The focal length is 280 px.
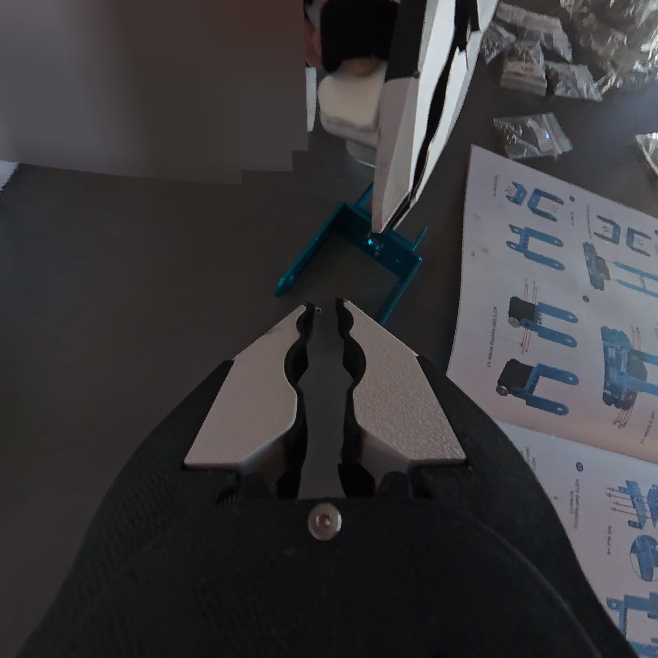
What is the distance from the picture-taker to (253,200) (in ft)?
0.564

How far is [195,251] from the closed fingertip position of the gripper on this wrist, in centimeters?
8.0

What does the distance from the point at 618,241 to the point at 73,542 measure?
0.391 m

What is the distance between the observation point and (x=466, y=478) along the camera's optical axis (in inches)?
2.38

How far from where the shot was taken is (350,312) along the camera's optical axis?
12.1cm

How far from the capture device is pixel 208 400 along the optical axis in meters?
0.080

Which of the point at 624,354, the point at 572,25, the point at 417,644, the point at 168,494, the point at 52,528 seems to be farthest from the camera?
the point at 572,25

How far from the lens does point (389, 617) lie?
0.131 ft

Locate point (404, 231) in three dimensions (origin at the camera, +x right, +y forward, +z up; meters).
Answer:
(0.052, 0.188, 0.066)

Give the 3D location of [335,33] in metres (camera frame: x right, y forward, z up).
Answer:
(0.003, 0.124, 0.133)

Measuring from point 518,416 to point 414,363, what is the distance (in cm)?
12.0

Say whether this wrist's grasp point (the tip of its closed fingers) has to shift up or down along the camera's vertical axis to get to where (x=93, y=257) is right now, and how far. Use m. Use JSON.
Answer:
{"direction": "up", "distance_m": 0.025}

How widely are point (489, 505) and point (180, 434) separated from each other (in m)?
0.072

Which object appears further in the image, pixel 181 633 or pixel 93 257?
pixel 93 257

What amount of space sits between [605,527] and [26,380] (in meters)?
0.316

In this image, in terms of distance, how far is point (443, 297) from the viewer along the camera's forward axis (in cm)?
18.1

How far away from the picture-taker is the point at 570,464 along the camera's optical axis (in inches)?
6.56

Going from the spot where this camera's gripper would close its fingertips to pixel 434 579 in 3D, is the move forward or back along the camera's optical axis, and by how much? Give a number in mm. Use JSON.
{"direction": "back", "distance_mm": 110}

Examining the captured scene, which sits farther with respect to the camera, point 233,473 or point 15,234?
point 15,234

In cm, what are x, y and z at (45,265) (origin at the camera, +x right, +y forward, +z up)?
(-14.4, 14.0, 3.2)

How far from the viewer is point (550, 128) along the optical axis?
24.0 cm

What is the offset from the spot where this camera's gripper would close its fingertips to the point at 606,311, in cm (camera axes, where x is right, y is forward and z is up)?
(19.4, 3.8, -0.1)

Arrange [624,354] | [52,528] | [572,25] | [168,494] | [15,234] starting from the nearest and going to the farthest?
[168,494] < [52,528] < [15,234] < [624,354] < [572,25]

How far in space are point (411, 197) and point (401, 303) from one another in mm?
60

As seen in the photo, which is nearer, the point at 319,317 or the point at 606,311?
the point at 319,317

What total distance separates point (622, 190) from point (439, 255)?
0.201m

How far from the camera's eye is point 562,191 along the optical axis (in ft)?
0.742
